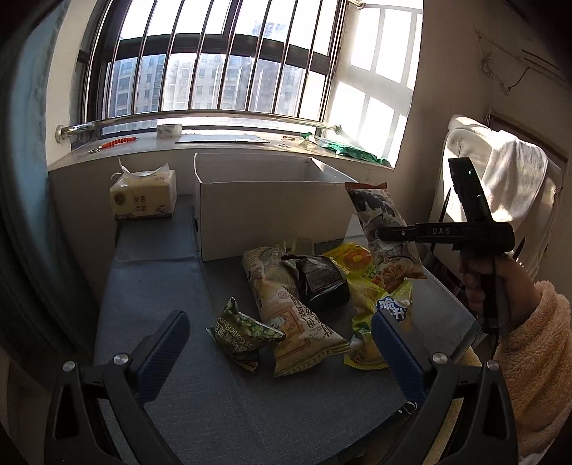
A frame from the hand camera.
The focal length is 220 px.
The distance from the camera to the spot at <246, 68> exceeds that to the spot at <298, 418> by 56 centimeters.
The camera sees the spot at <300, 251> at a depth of 33 centimeters.
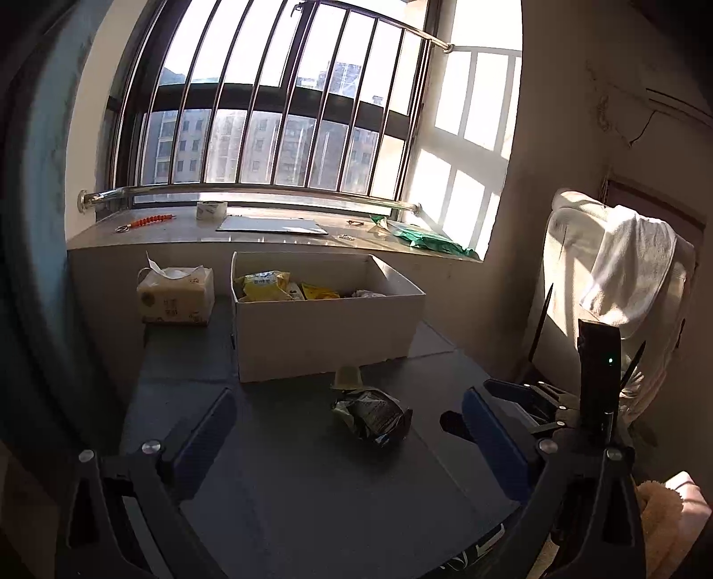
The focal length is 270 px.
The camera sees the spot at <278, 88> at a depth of 72 centimeters.
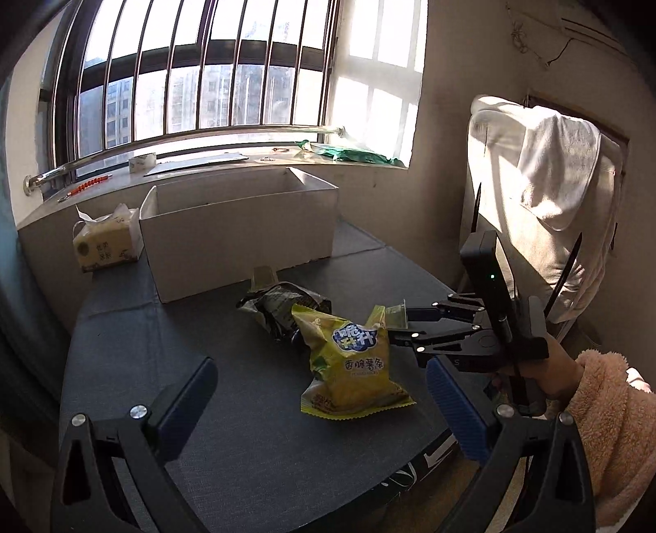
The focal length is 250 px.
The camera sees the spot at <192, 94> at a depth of 67 centimeters.
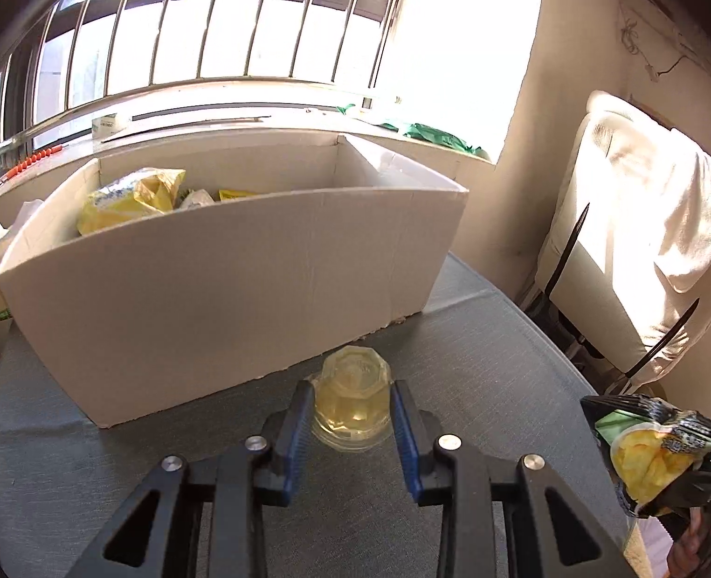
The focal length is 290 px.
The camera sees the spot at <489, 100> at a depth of 54 centimeters.
